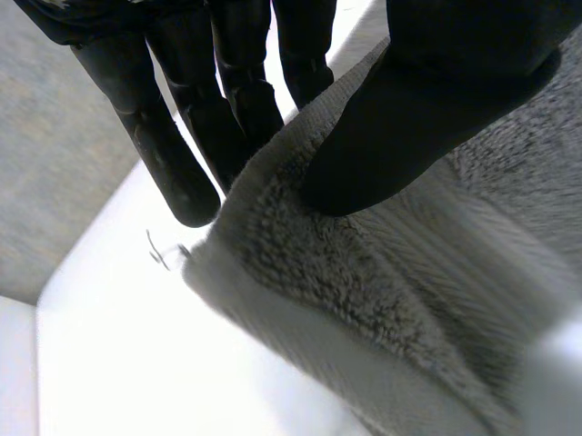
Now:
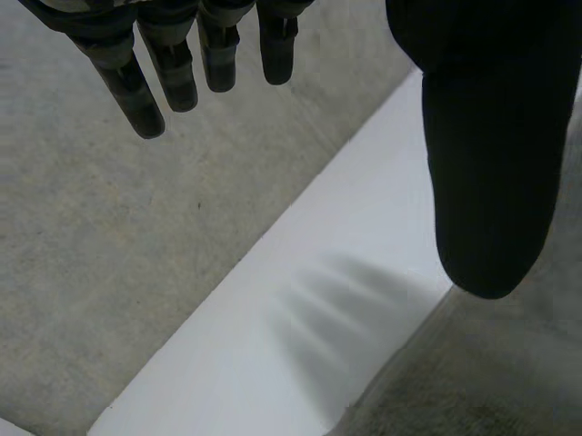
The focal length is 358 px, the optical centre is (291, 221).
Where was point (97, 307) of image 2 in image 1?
[28, 192]
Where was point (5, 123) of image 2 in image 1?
out of view
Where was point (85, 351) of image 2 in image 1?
[25, 229]
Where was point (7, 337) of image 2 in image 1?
out of view
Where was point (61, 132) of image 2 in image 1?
out of view
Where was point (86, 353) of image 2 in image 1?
[27, 231]
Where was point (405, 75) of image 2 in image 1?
out of view
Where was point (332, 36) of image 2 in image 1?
out of view
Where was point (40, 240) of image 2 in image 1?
out of view
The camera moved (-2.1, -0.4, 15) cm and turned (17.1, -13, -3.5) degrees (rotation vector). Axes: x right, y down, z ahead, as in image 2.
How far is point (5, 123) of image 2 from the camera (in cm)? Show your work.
Match in image 1: out of view, so can't triangulate
Depth ≈ 41.8 cm
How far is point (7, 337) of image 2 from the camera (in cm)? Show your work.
Match in image 1: out of view, so can't triangulate
Depth ≈ 44.2 cm
